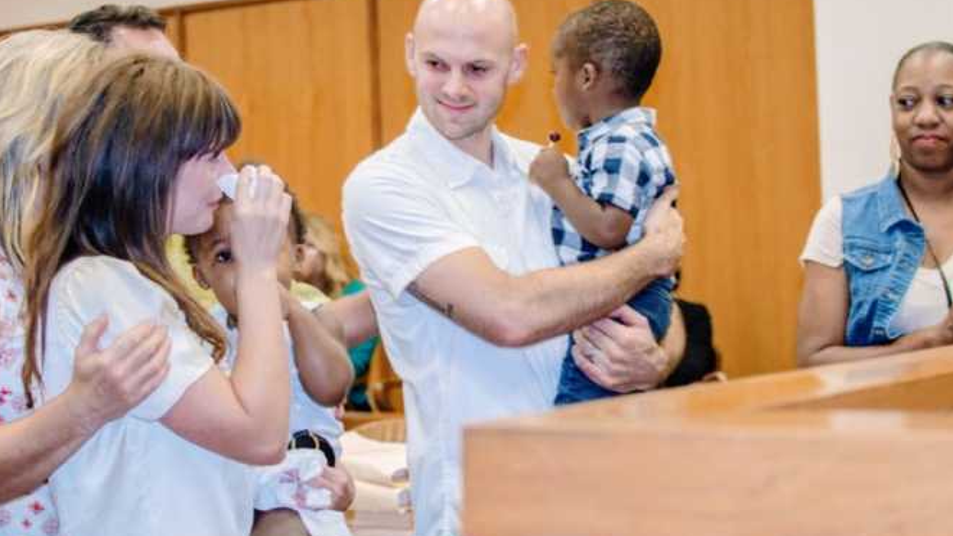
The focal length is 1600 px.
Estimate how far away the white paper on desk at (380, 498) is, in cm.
323.0
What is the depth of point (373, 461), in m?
3.359
